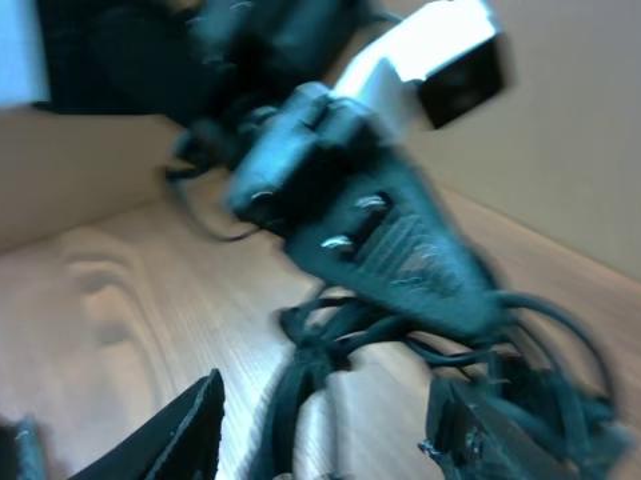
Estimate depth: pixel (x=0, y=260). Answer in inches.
roughly 28.8 inches
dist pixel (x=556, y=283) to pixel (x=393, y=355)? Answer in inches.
roughly 11.1 inches
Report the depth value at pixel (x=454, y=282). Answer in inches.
roughly 6.1 inches
